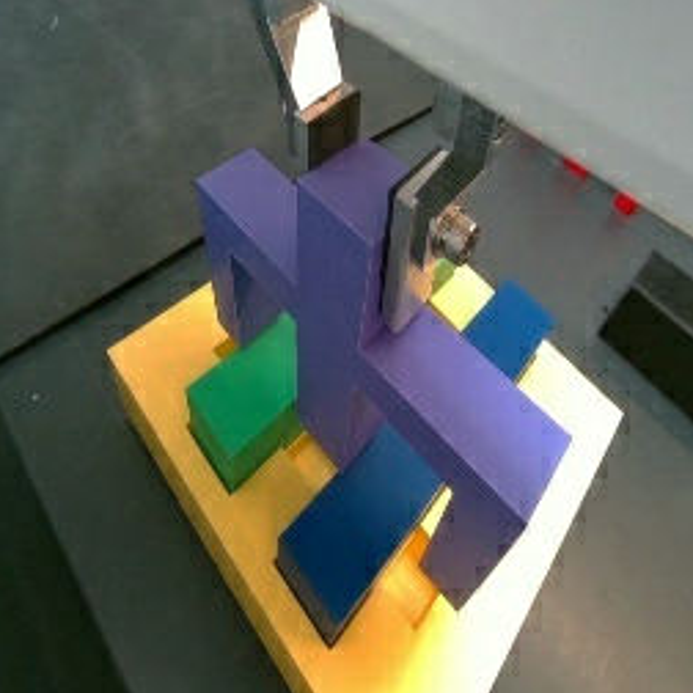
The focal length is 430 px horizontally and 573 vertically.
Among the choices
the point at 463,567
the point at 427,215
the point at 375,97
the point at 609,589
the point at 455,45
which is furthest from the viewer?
the point at 375,97

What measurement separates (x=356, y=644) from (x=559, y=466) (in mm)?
146

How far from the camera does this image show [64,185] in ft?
0.973

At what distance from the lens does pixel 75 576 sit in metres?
0.231

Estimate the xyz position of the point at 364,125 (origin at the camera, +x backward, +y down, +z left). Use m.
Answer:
(-0.470, -0.181, -0.019)

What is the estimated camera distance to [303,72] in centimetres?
12.5

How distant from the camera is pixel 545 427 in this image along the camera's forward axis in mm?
136

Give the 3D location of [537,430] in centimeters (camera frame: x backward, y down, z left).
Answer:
(-13.5, 2.0, -5.9)

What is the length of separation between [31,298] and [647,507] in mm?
454

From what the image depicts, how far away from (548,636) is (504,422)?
7.36 inches

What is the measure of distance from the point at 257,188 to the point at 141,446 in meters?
0.166

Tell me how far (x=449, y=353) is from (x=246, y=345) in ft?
0.388

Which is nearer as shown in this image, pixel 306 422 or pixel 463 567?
pixel 463 567

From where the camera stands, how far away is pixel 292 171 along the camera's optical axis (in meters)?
0.415

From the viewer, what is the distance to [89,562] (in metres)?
0.237

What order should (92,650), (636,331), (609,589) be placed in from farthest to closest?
(636,331)
(609,589)
(92,650)

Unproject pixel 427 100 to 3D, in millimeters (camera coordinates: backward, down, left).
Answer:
(-532, -228, -100)

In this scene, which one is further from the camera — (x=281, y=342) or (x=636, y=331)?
(x=636, y=331)

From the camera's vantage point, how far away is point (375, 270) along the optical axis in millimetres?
125

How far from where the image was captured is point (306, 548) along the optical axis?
18.2cm

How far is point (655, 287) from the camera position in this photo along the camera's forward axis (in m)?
0.414

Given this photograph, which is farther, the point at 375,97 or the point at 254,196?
the point at 375,97

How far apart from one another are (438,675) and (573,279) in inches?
13.59
